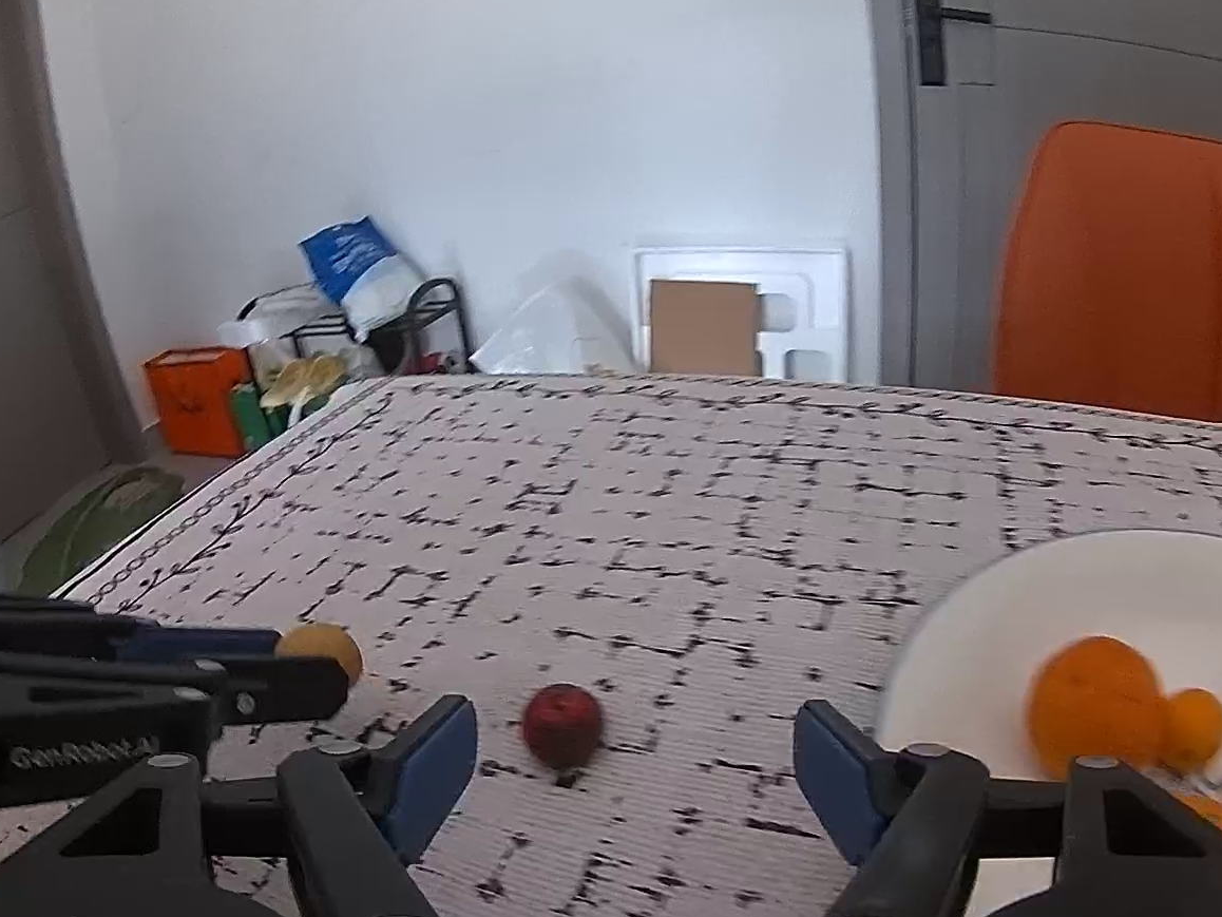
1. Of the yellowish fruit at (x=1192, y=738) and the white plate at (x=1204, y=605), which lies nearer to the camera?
the yellowish fruit
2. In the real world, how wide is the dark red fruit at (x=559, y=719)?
~2.4 cm
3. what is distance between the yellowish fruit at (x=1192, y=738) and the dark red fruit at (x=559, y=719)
~18.5 cm
